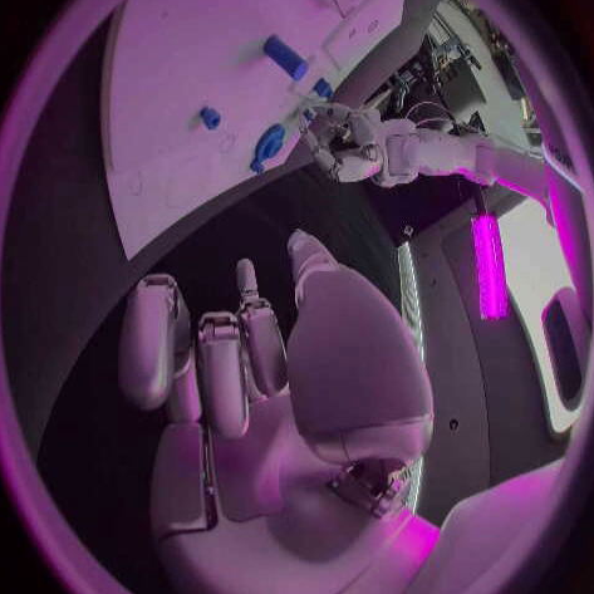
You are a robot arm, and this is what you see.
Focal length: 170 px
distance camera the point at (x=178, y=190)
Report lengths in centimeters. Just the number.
15.2
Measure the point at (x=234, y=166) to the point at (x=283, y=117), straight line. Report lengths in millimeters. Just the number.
103
